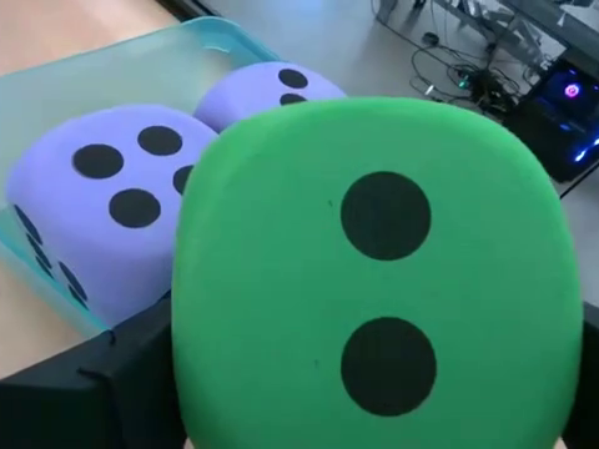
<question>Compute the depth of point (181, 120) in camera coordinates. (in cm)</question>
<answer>Approximately 16.2 cm.</answer>
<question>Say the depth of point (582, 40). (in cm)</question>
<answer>Approximately 167.7 cm.</answer>
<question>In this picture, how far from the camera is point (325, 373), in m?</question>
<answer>Approximately 0.068 m.</answer>
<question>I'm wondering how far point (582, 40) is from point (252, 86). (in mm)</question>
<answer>Approximately 2088 mm.</answer>
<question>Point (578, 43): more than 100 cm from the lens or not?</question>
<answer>Yes.</answer>
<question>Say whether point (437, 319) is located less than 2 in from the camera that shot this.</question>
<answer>No.</answer>
